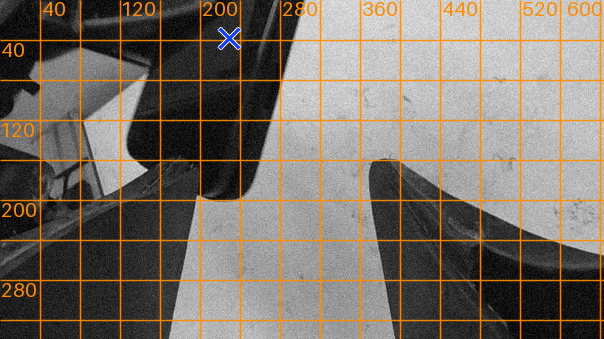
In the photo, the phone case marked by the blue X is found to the left of the gripper.
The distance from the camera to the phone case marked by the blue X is 19.3 cm.
